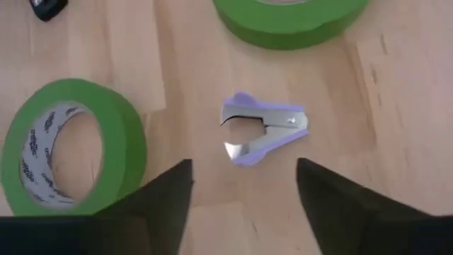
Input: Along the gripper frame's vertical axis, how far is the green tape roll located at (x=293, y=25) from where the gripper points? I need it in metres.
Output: 0.066m up
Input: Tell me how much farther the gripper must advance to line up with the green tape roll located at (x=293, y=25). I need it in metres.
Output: around 0.062m
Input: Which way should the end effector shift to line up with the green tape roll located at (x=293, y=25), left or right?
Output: right
